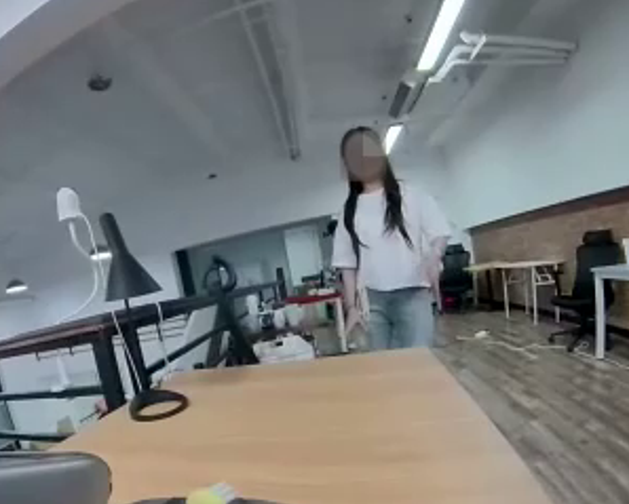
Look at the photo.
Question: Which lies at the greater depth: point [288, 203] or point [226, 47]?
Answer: point [288, 203]

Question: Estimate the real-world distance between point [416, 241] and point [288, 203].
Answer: about 14.4 ft

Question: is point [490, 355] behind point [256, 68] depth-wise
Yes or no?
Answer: no

